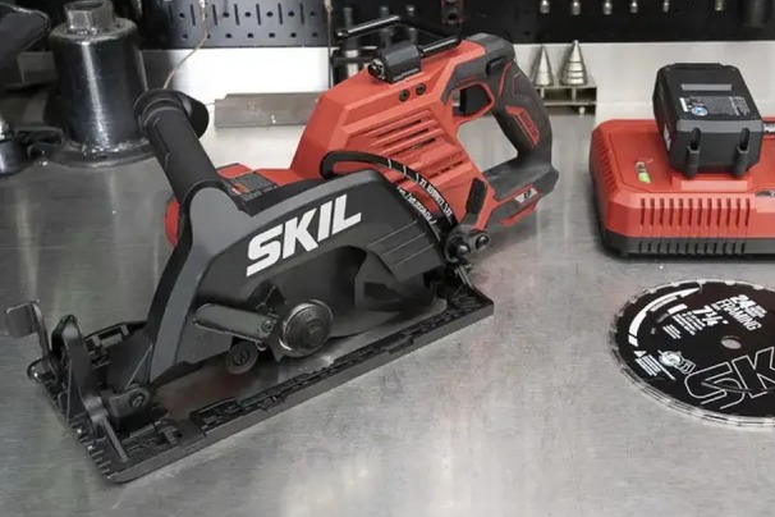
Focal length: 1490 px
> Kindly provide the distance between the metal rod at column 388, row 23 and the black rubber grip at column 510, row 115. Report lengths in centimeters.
Somewhere around 13.8 cm.
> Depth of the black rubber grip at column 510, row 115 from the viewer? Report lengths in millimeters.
The depth is 1262 mm.
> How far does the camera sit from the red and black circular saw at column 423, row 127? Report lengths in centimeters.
I'd estimate 117.9 cm.
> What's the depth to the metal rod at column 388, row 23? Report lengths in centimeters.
It's roughly 119.5 cm from the lens.
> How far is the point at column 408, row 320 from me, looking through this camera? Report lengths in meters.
Close to 1.194 m.
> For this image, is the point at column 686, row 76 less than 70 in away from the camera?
yes
